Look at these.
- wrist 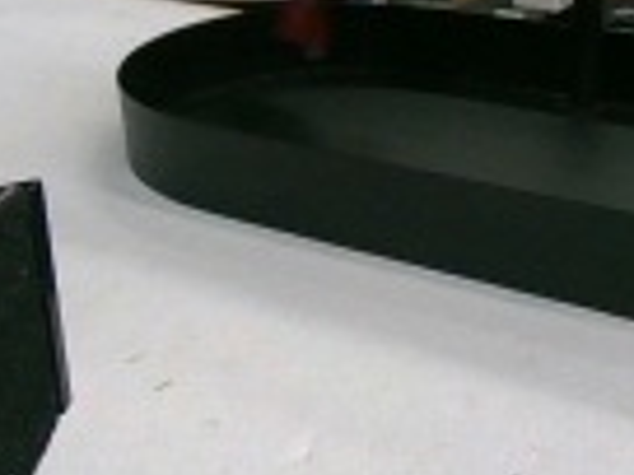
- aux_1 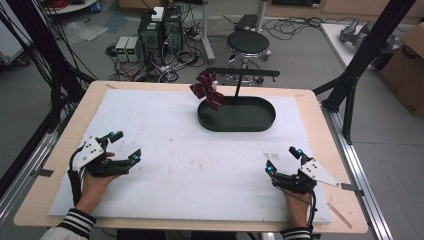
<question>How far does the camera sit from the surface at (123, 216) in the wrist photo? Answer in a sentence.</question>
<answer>The camera's distance to the surface at (123, 216) in the wrist photo comes out to 12.7in.</answer>
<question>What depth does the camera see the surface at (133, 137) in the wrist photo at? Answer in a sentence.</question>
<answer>The surface at (133, 137) in the wrist photo lies at roughly 13.3in from the camera.</answer>
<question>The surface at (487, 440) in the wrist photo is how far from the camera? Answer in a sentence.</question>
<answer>The surface at (487, 440) in the wrist photo sits 8.4in from the camera.</answer>
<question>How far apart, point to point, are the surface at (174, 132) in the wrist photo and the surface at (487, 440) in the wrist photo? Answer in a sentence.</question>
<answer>In the real scene, the surface at (174, 132) in the wrist photo and the surface at (487, 440) in the wrist photo are separated by 5.9in, point to point.</answer>
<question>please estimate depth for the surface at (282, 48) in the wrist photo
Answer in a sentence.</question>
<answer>Measured from the camera, the surface at (282, 48) in the wrist photo is 17.2in away.</answer>
